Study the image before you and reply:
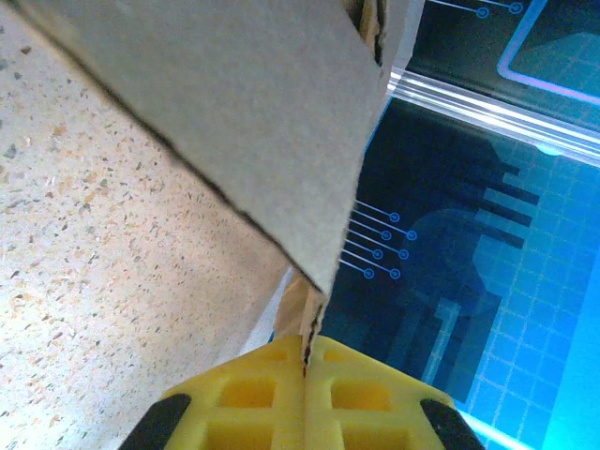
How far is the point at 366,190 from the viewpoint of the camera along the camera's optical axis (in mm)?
658

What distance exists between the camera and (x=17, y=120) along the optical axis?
8.9cm

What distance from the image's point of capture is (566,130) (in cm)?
62.3

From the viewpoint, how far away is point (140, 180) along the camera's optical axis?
13.8 centimetres

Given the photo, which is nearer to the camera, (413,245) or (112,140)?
(112,140)

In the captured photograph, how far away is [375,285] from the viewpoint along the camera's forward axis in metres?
0.599

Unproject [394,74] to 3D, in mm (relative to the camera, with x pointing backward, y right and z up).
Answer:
(-583, 151, 241)

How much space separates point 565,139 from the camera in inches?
24.74

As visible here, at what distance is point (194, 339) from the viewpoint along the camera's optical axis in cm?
25.7

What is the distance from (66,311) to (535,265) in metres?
0.652

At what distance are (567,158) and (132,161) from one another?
742 millimetres

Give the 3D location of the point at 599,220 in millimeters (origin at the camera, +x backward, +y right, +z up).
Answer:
(-598, 496, 6)

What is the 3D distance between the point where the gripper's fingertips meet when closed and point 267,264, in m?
0.263

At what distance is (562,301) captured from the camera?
56.3cm

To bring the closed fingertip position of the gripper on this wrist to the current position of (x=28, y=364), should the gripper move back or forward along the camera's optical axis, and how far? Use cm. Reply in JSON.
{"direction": "forward", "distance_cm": 3.1}

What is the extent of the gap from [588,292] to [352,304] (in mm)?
367

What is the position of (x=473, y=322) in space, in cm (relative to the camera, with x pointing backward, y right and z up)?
(-56.7, 27.2, -15.2)

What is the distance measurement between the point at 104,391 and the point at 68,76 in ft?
0.486

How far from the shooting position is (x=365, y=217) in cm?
64.0

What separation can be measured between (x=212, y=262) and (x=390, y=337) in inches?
16.59

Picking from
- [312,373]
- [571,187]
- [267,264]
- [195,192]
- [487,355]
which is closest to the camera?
[312,373]

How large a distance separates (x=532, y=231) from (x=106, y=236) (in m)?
0.656

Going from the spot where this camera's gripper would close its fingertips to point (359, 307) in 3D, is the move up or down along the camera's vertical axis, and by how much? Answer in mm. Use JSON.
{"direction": "down", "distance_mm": 99}

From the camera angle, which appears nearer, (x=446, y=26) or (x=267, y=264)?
(x=267, y=264)

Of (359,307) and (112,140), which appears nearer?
(112,140)

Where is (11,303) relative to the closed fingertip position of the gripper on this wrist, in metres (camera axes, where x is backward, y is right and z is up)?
(-0.015, -0.088, 0.011)

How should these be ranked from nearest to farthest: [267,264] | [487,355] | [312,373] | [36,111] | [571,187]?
[312,373] → [36,111] → [267,264] → [487,355] → [571,187]
